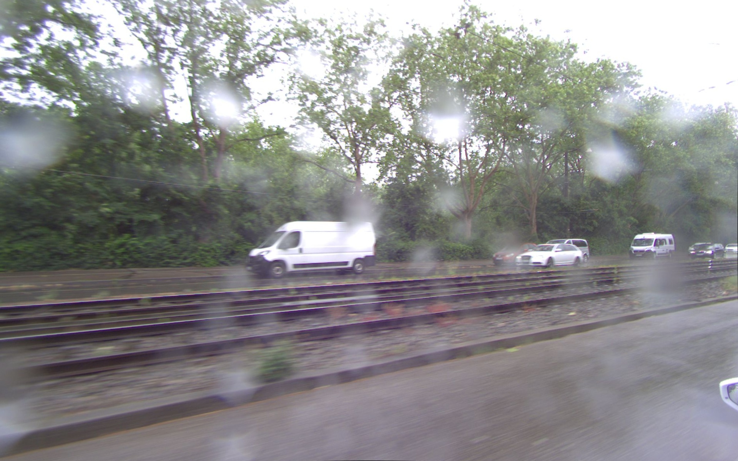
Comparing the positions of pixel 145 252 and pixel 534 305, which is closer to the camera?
pixel 534 305

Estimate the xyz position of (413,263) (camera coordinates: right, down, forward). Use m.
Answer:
(2.51, 1.78, 23.04)

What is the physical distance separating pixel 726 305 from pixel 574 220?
35060 mm

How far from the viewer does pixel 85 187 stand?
1828 cm

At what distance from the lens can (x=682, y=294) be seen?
9528 millimetres

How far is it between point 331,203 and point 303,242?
30.3 ft

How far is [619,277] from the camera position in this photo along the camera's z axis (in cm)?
1341

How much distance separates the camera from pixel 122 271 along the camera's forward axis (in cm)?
1595

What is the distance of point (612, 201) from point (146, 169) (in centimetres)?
4980

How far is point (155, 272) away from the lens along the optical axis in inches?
626

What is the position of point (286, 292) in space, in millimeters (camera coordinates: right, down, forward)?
(-2218, 1484, 9848)

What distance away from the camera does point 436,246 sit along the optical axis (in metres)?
29.1

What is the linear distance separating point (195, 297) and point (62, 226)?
1367 centimetres

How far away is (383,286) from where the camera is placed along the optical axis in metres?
9.74

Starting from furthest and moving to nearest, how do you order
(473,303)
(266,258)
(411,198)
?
1. (411,198)
2. (266,258)
3. (473,303)

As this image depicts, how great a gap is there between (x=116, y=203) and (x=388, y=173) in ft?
71.5

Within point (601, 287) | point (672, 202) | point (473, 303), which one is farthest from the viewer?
point (672, 202)

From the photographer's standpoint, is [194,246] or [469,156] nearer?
[194,246]

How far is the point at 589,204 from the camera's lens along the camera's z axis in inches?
1556

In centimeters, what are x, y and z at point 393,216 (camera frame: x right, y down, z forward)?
(156, -113, 2737)

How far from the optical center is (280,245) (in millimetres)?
16287

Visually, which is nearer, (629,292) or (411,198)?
(629,292)

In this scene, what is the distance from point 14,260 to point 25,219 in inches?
69.1
